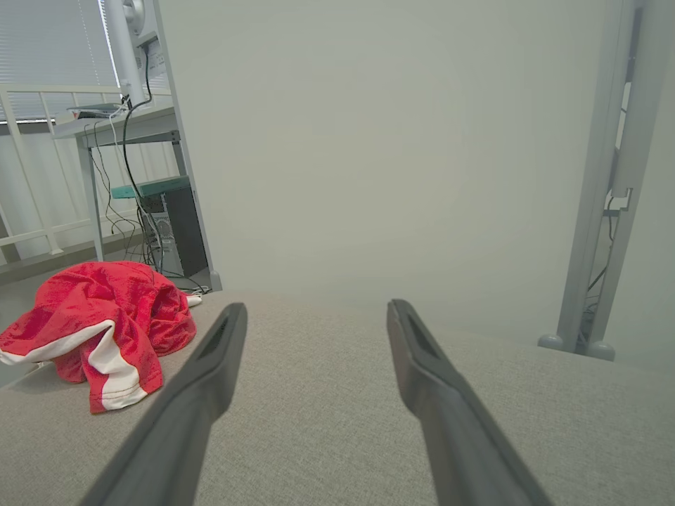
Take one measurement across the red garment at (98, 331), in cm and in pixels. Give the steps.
Actual size ≈ 16.0 cm
Endpoints: (67, 380), (143, 264)
Apparent size = √((143 − 67)² + (380 − 264)²) = 139 px
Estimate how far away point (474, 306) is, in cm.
68.4
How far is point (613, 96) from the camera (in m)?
0.465
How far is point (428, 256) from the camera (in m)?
0.702
